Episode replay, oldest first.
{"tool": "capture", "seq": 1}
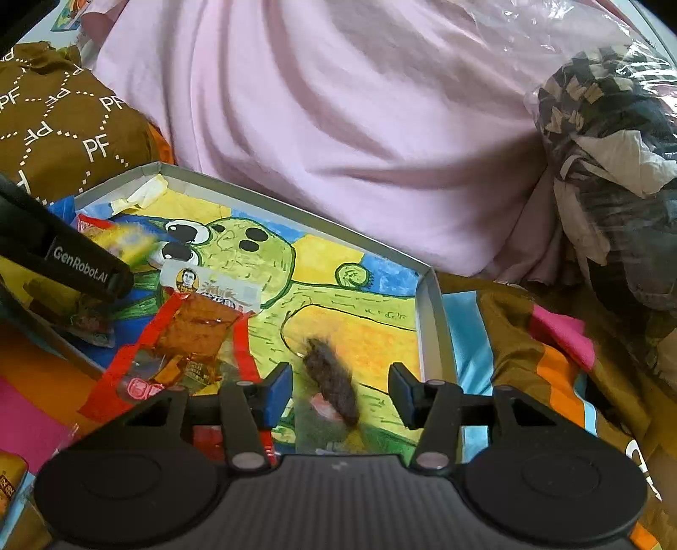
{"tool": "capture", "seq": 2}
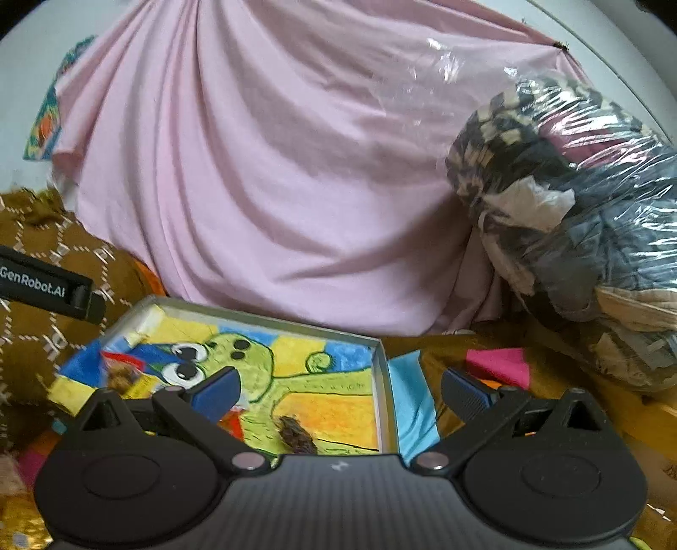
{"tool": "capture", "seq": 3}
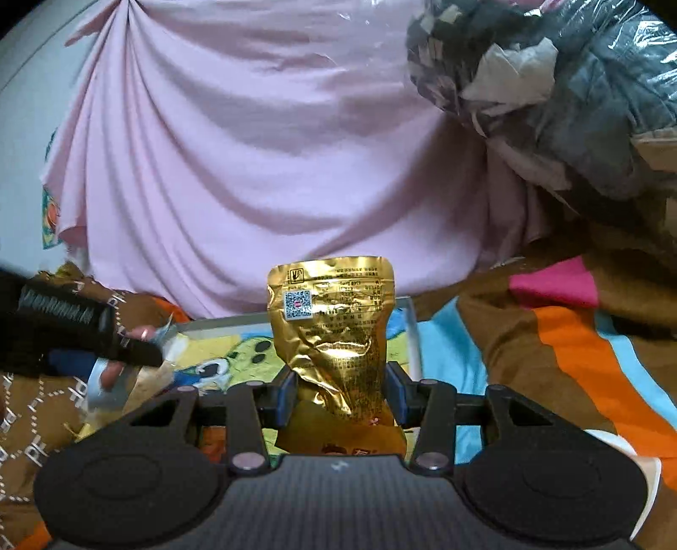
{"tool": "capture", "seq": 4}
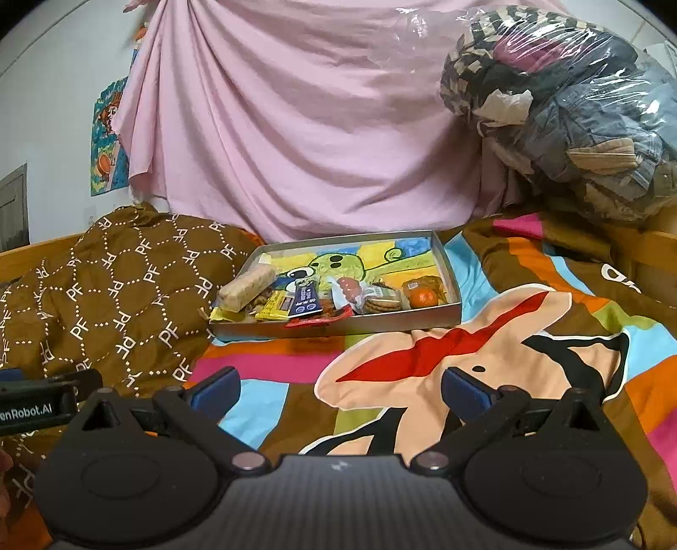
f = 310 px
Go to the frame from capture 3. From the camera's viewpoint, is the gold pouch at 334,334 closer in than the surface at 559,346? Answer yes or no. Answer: Yes.
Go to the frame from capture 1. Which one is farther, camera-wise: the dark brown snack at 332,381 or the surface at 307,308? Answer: The surface at 307,308.
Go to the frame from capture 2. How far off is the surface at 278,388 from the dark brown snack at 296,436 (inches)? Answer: 3.5 inches.
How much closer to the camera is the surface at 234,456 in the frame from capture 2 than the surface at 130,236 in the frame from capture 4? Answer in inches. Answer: 16.7 inches.
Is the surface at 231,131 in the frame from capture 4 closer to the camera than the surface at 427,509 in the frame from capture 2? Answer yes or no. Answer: No.
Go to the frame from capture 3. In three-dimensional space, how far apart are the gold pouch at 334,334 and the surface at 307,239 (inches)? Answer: 13.7 inches.
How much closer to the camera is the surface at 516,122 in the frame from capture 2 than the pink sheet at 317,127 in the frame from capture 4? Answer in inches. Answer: 13.6 inches.
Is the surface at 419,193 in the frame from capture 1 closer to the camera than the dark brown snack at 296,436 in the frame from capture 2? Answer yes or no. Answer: No.
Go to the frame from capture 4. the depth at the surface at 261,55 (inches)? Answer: 22.5 inches.
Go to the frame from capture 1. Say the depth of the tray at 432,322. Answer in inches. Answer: 10.8 inches.
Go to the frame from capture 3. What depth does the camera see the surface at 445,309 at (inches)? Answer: 13.4 inches.
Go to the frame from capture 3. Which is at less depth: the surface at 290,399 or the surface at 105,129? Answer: The surface at 290,399.
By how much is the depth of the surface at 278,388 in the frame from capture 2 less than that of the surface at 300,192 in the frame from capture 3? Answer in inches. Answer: 4.4 inches.
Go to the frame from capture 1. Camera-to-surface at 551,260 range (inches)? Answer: 16.5 inches.
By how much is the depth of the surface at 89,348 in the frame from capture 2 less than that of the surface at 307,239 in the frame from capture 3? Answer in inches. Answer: 7.4 inches.
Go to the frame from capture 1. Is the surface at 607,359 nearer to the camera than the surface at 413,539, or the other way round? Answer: The surface at 413,539.
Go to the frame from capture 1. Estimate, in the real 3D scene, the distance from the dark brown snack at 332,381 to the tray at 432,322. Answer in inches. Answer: 4.7 inches.
